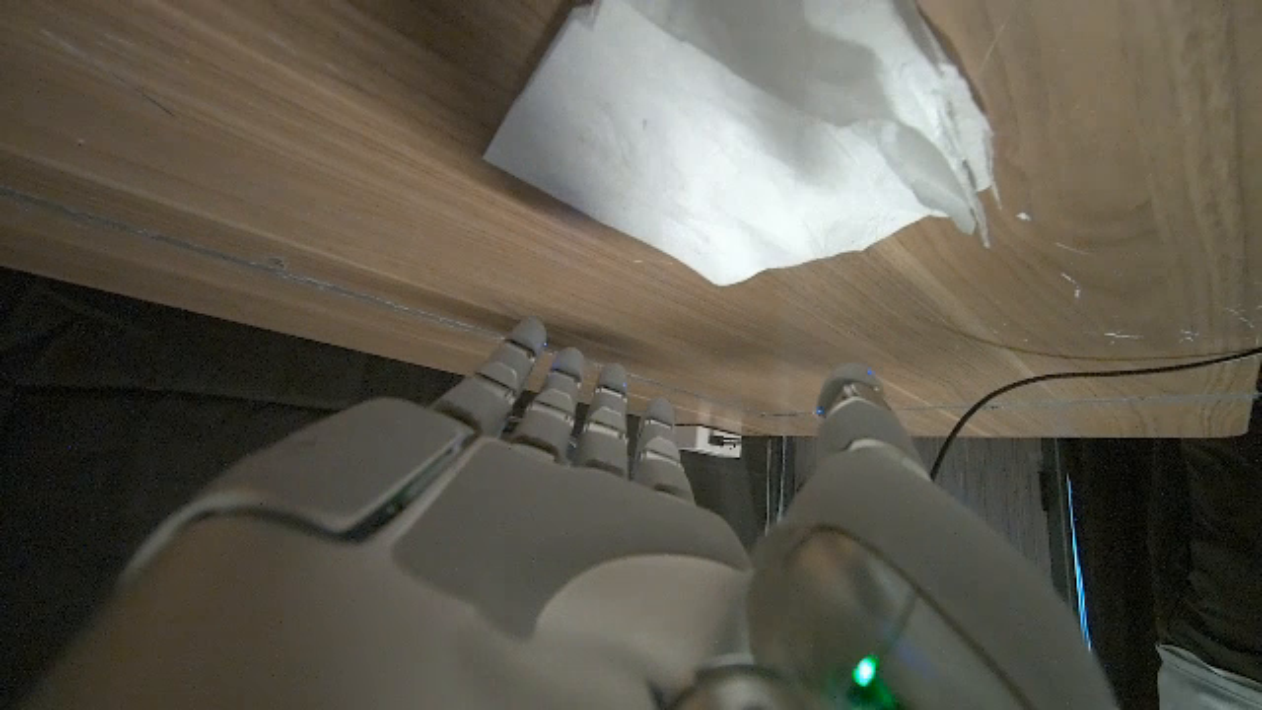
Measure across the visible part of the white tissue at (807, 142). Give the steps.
True span ≈ 17.8 cm
Edge pixels: (491, 142), (988, 142)
Apparent span = 988 - 491 = 497 px
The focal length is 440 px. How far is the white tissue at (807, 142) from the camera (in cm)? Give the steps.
Distance = focal length × true span / apparent span = 440 × 17.8 / 497 = 15.8 cm
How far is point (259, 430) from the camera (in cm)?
52.3
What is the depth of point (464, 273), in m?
0.31
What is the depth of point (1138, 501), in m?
1.15
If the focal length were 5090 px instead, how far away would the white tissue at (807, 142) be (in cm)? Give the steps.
Distance = focal length × true span / apparent span = 5090 × 17.8 / 497 = 182.3 cm
